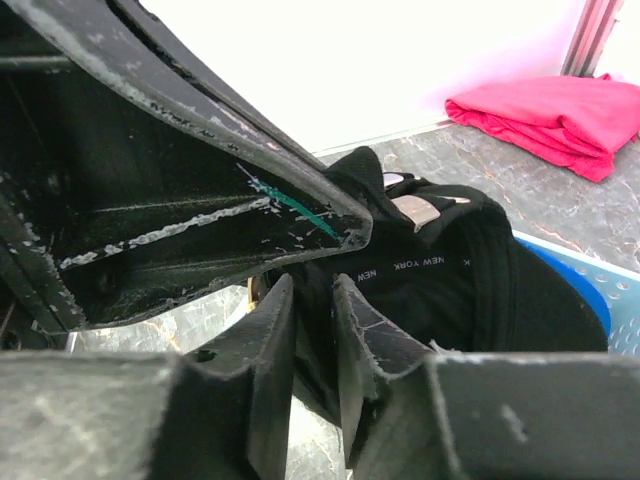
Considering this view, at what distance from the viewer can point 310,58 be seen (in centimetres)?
52.0

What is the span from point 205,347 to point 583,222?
462 mm

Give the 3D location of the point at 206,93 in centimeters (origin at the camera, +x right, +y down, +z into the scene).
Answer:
(-2.4, -3.1, 8.3)

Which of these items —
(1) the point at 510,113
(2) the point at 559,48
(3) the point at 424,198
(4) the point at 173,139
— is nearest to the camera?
(4) the point at 173,139

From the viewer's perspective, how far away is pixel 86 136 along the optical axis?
0.247ft

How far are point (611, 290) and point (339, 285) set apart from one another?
0.296m

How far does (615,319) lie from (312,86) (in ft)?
1.470

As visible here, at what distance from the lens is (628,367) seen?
3.5 cm

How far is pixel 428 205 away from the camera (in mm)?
172

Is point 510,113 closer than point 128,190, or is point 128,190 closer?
point 128,190

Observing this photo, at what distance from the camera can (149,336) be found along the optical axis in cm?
44.1

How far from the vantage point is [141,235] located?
0.282 feet

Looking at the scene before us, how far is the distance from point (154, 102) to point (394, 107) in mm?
580

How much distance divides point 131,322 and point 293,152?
0.192 ft

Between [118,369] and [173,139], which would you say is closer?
[118,369]

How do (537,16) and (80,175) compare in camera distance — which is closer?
(80,175)

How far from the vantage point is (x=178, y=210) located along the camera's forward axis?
0.091 meters

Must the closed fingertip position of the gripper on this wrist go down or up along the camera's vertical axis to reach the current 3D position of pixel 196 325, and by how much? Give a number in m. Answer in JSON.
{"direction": "down", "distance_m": 0.078}

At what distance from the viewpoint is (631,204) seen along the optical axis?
421 millimetres

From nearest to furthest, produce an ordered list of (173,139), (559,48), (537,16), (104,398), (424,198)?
(104,398)
(173,139)
(424,198)
(537,16)
(559,48)

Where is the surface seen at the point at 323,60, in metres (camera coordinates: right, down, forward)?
(0.005, -0.244, 0.525)

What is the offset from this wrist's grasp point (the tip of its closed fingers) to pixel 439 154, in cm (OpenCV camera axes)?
(16.0, -13.1, 36.5)

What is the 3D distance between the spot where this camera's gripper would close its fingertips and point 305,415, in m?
0.259

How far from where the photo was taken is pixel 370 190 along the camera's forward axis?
11.7cm

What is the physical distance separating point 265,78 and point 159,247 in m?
0.491

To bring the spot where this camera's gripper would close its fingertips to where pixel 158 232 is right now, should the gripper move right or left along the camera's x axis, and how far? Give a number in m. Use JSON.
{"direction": "left", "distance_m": 0.034}

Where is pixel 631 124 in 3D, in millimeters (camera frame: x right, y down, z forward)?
(362, -136, 449)
